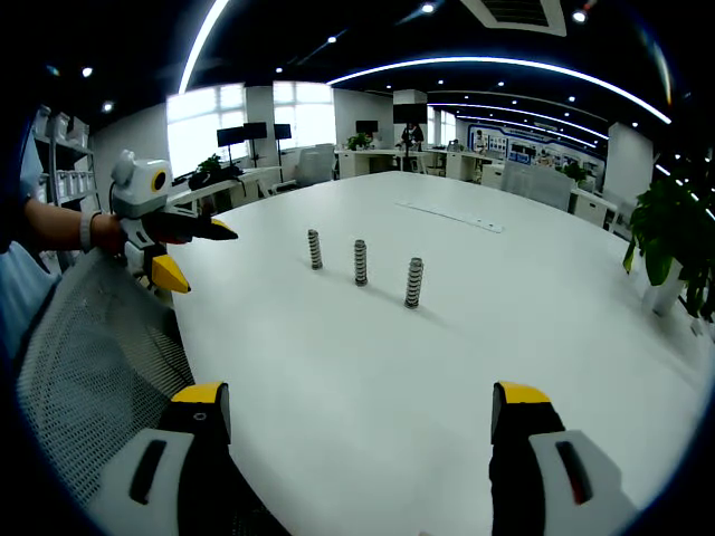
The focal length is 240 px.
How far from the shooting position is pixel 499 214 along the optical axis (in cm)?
56.6

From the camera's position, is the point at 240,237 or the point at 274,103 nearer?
the point at 240,237

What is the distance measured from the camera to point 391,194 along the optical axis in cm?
72.3

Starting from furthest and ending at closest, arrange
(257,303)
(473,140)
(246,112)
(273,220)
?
(473,140) > (246,112) > (273,220) > (257,303)

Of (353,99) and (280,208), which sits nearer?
(280,208)

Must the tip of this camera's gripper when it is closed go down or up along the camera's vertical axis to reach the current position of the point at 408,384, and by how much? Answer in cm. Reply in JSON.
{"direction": "down", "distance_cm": 3.1}

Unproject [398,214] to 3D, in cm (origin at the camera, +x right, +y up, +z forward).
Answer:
(8.7, 14.6, 54.8)

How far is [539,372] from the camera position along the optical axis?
16.7cm

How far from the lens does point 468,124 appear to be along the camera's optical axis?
5980mm

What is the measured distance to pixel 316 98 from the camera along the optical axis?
4.282m

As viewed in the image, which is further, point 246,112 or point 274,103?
point 274,103

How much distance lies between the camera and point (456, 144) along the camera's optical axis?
5.225 metres

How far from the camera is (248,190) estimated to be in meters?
2.412

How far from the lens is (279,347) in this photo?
0.715 feet

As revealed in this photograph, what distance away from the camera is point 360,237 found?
439 mm

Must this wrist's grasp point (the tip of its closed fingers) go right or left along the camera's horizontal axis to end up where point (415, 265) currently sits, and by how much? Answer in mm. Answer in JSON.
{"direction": "right", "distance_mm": 51}

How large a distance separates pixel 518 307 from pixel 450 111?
27.404 ft

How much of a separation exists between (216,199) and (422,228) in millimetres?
3048

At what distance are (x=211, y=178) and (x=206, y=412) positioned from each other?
2376mm

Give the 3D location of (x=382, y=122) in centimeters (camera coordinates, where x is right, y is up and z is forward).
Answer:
(59.4, 441.6, 570.7)

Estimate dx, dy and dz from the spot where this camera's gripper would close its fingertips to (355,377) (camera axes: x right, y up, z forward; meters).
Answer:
(-0.009, -0.027, 0.063)

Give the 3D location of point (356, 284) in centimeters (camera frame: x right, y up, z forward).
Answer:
(-0.7, -1.2, 31.0)

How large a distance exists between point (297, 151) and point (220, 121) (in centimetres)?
189.1

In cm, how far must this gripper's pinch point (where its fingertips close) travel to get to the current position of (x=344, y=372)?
7.6

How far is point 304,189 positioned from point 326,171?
1.685 meters

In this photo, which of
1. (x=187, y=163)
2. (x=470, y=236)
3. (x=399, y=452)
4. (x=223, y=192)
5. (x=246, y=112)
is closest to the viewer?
(x=399, y=452)

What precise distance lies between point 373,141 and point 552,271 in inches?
209.79
